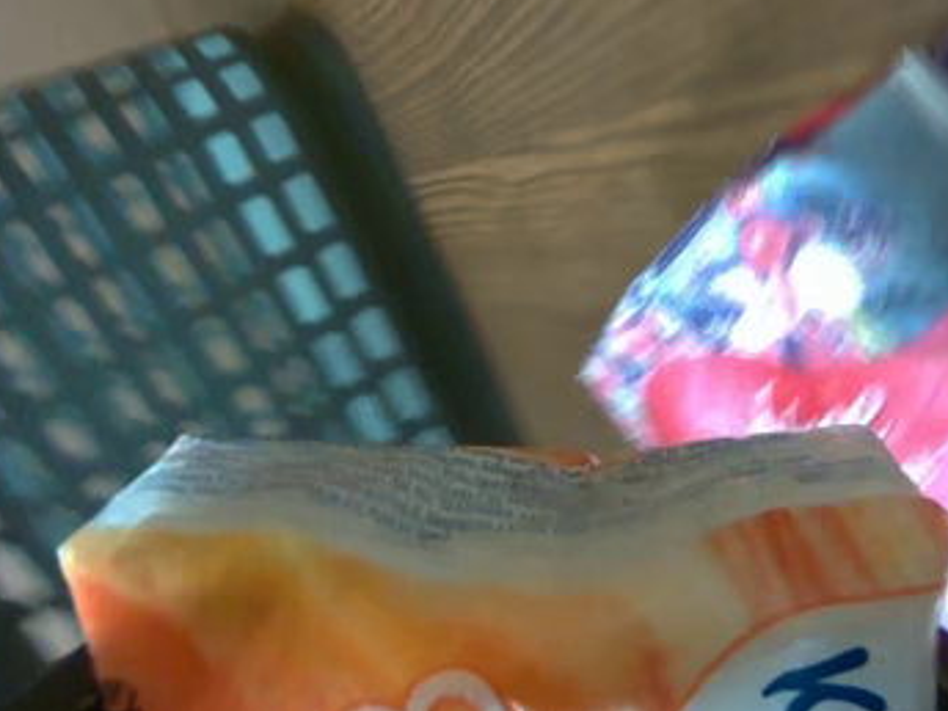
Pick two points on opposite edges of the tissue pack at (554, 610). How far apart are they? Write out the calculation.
Physical size ≈ 6.5 cm
Opposite edges: (78, 610), (935, 610)
Size in the image = 935 - 78 = 857 px
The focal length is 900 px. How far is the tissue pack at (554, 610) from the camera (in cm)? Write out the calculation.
Depth = focal length × physical size / size in the image = 900 × 6.5 / 857 = 6.8 cm
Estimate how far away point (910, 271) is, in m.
0.147
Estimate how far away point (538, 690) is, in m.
0.066
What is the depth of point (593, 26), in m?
0.266
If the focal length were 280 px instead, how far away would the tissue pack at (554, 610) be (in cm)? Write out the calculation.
Depth = focal length × physical size / size in the image = 280 × 6.5 / 857 = 2.1 cm
